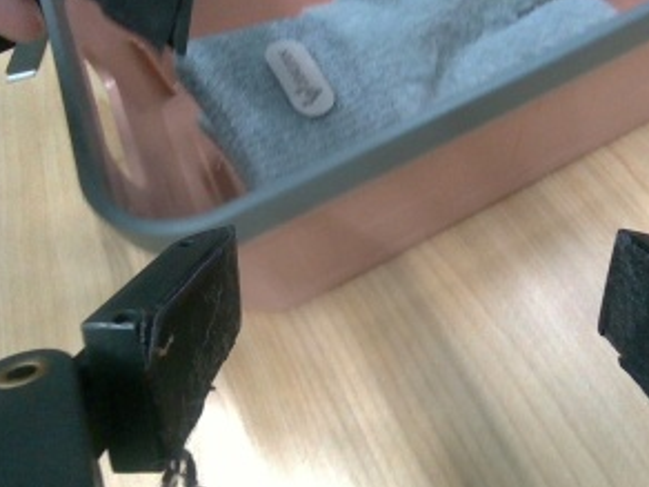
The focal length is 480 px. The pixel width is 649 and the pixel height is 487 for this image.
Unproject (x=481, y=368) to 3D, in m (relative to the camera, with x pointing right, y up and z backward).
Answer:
(0.062, -0.049, -0.185)

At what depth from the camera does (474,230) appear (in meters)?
0.213

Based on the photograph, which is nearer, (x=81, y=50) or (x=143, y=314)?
(x=143, y=314)

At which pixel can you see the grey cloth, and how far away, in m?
[425,45], 0.203 m

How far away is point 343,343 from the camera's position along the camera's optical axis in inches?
7.99

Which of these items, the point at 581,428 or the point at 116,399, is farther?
the point at 581,428

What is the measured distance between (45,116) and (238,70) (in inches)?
6.69

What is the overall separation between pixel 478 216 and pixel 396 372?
80mm

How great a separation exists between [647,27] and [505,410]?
14.1 cm

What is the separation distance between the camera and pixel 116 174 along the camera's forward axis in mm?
163

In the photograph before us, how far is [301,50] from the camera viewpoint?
0.212 m

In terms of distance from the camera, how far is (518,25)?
0.197 metres

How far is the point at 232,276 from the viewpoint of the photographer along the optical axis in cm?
9.2

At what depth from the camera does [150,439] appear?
0.219 feet

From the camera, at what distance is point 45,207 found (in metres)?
0.277

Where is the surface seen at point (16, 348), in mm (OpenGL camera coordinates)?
(-141, -48, -237)

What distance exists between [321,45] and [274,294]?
111 millimetres
